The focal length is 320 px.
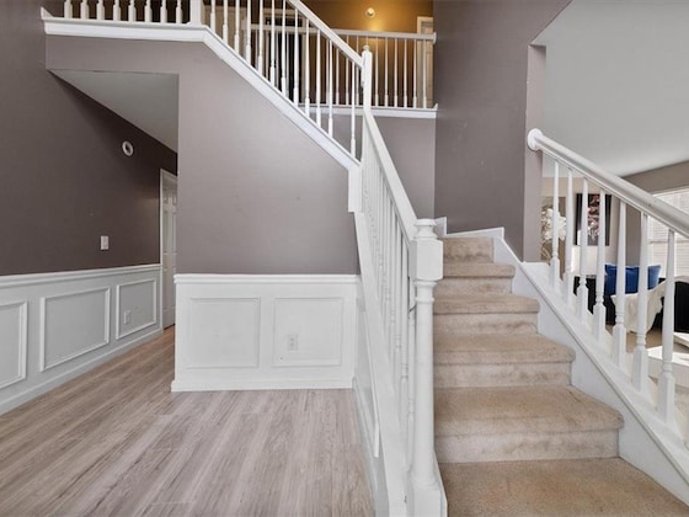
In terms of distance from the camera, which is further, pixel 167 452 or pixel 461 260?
pixel 461 260

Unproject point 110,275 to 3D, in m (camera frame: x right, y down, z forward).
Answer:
(-2.16, 0.15, 2.95)

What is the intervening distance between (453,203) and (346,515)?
2426 mm

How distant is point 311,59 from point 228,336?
4.30m

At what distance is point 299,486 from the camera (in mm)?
1434

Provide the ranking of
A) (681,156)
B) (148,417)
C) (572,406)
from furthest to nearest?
(681,156) → (148,417) → (572,406)

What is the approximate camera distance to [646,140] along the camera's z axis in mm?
3749

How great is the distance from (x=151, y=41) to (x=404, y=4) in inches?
158

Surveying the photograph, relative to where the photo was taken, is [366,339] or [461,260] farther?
[461,260]

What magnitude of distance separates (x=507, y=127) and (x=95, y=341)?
11.9 ft

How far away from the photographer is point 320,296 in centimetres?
247

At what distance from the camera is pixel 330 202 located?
249 centimetres

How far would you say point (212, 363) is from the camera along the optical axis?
2.38m

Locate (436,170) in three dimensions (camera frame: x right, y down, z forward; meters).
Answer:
(0.94, -0.91, 3.35)

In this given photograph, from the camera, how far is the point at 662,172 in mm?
4872

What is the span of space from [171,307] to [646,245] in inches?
182

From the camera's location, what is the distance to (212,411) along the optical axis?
6.77ft

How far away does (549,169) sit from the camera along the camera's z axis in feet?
16.9

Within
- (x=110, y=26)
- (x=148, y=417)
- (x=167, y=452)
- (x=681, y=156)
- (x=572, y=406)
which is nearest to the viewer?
(x=572, y=406)

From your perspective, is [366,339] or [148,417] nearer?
[366,339]

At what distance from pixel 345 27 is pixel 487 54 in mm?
3428

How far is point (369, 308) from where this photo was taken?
1588 mm

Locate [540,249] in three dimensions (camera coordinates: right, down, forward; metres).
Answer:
(1.15, -0.06, 1.91)
